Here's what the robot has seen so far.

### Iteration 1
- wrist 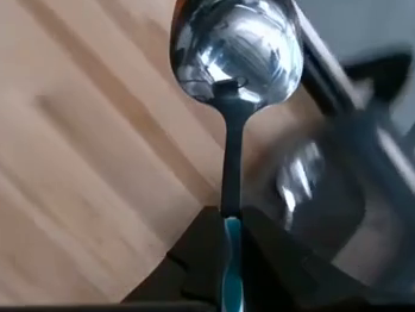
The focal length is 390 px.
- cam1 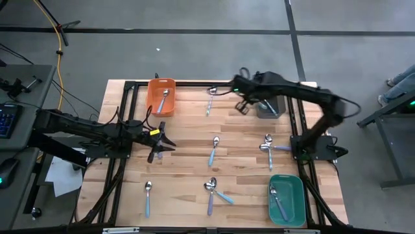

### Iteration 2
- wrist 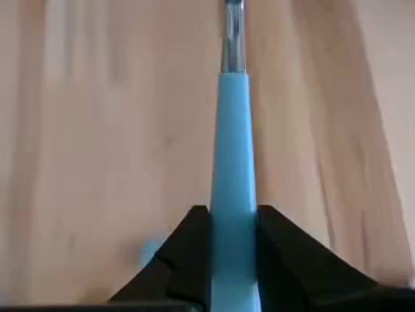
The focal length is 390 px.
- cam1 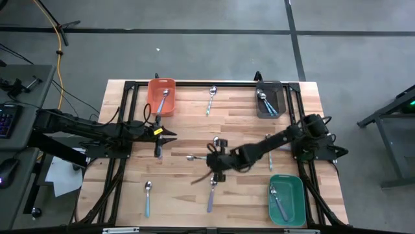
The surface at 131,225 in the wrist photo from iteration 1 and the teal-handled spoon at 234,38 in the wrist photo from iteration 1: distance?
Roughly 0.224 m.

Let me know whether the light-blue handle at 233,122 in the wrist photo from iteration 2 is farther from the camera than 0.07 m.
Yes.

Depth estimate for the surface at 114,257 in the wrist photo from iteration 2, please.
It's about 0.158 m away.

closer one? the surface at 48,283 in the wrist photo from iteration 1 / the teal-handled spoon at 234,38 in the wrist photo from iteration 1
I'd say the teal-handled spoon at 234,38 in the wrist photo from iteration 1.

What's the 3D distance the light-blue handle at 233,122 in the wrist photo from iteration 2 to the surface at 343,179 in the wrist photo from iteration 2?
0.115 m

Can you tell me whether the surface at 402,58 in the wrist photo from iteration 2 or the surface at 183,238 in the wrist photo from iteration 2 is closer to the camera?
Should be the surface at 183,238 in the wrist photo from iteration 2.

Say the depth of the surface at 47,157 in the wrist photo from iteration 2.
It's 0.162 m away.

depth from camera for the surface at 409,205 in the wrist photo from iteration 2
That's 0.201 m.

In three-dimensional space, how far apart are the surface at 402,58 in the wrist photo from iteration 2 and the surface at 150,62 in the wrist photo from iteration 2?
Just about 0.149 m.

